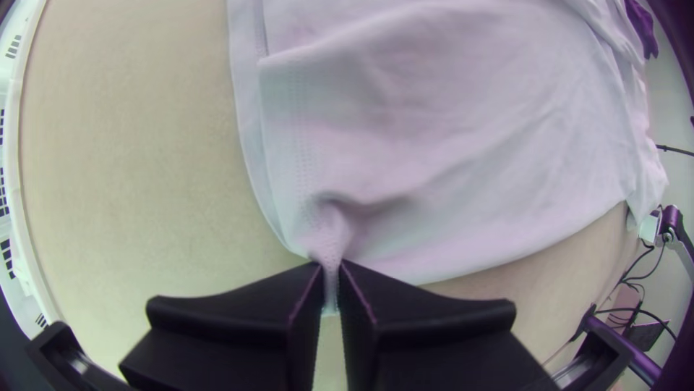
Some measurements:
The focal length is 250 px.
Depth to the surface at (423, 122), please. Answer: I'd say 0.107m.
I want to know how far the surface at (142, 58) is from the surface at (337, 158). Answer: Somewhere around 0.116m.
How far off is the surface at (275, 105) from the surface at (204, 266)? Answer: approx 0.083m
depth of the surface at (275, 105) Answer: About 0.098m from the camera.
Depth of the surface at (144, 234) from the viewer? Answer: The depth is 0.103m.
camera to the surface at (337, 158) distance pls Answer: The camera is 0.103m from the surface at (337, 158).
